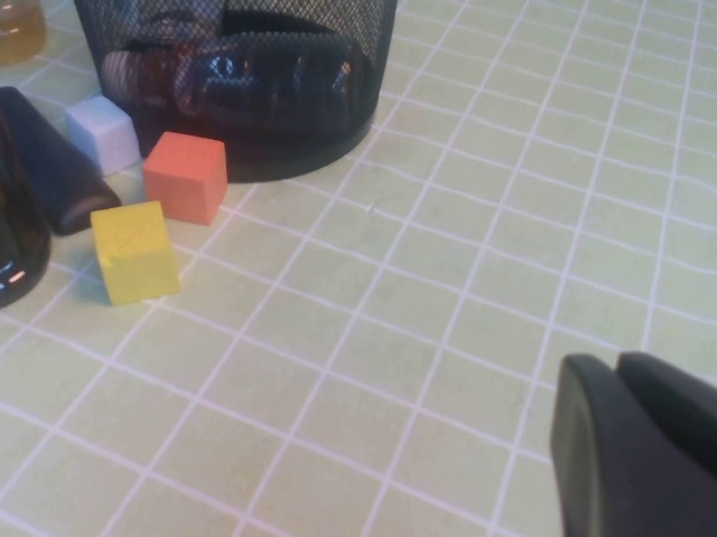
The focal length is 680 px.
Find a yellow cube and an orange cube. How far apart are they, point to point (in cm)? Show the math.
Yellow cube: pixel (136, 256), depth: about 34.0 cm
Orange cube: pixel (185, 167), depth: about 38.6 cm
Difference in the image plane: about 5.4 cm
Depth difference = 38.6 - 34.0 = 4.6 cm
Total distance = sqrt(difference in the image plane^2 + depth difference^2) = sqrt(5.4^2 + 4.6^2) = 7.1 cm
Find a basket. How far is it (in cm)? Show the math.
Pixel: (277, 78)
Edge pixels: (102, 91), (379, 91)
Size in the image = 379 - 102 = 277 px
Real size: about 17.7 cm
Distance = focal length * real size / size in the image = 680 * 17.7 / 277 = 43.5 cm
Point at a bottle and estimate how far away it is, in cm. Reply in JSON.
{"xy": [24, 30], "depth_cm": 48.7}
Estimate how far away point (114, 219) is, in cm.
35.3
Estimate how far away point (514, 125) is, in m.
0.490
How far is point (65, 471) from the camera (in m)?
0.299
